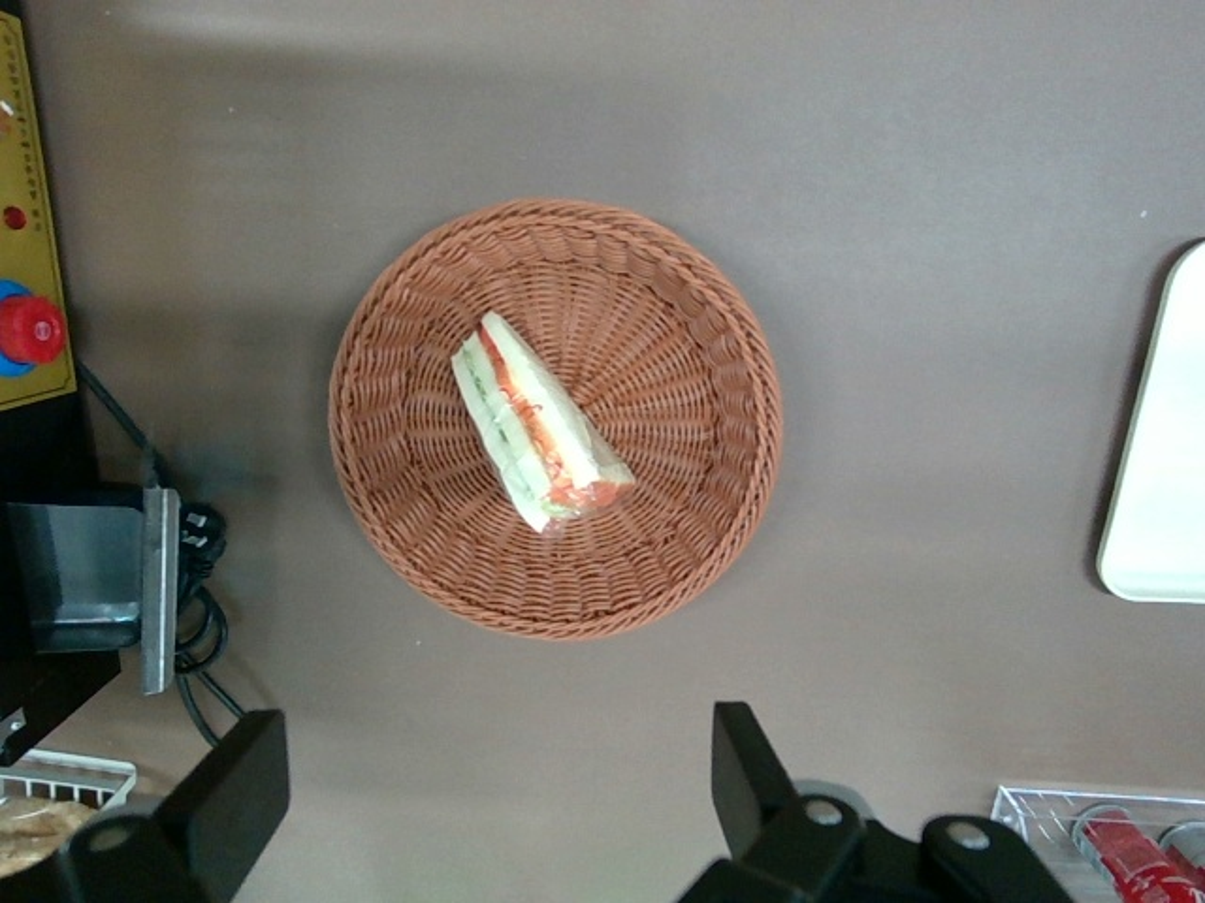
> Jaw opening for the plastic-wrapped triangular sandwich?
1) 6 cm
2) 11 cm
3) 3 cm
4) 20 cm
1)
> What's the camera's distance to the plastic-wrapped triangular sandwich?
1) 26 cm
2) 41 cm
2)
